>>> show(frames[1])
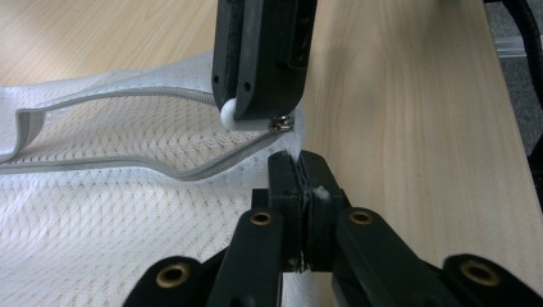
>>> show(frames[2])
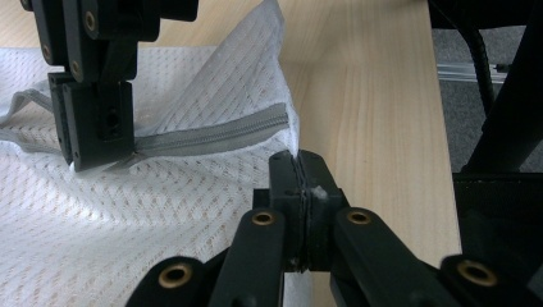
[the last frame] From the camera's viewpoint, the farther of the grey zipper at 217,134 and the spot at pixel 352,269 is the grey zipper at 217,134.
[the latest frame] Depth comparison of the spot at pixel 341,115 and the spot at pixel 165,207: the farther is the spot at pixel 341,115.
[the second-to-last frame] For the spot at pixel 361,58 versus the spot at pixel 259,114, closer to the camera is the spot at pixel 259,114.
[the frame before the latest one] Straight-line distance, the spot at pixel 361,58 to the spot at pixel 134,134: 137 mm.
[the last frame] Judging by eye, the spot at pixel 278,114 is 144 mm from the camera.
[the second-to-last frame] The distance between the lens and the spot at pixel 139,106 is 172 mm.
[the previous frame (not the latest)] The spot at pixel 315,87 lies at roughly 152 mm from the camera.
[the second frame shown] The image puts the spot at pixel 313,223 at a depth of 77 mm.
